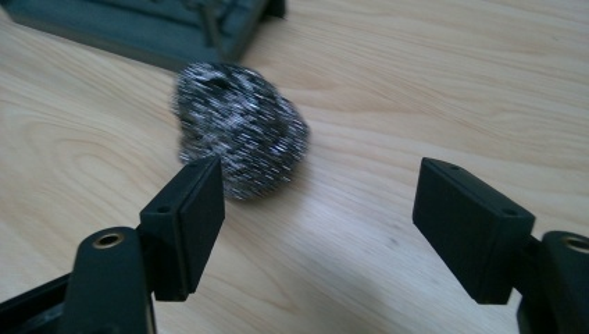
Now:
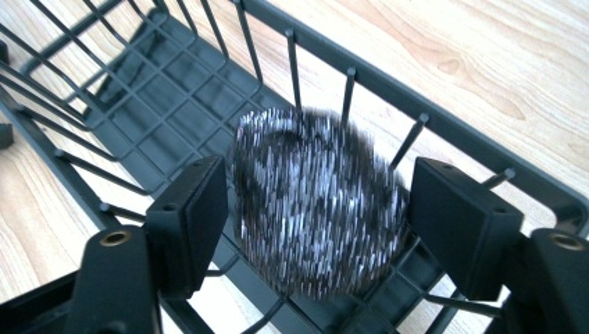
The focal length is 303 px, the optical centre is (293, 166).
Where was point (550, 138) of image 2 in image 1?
out of view
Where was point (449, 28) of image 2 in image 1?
out of view
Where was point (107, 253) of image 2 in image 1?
on the gripper
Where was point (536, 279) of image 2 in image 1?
on the gripper
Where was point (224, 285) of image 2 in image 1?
[133, 66]
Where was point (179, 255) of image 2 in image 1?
on the gripper
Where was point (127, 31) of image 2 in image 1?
out of view
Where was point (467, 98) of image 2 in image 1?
out of view
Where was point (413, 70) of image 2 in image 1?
out of view
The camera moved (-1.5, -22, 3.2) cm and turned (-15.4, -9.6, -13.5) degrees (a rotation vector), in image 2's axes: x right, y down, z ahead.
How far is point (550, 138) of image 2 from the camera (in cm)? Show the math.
Match in image 1: out of view, so can't triangulate
Depth by eye ≈ 18.6 cm
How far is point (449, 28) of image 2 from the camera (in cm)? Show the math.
Match in image 1: out of view, so can't triangulate
Depth by eye ≈ 22.0 cm
